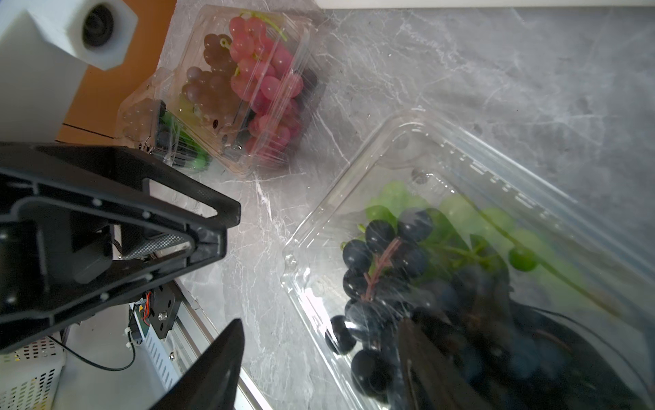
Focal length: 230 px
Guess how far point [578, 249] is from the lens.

5.0 inches

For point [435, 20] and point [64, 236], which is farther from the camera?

point [435, 20]

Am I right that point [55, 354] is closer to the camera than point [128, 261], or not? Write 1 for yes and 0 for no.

0

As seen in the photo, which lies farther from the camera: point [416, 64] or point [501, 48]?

point [416, 64]

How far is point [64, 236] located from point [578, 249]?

9.7 inches

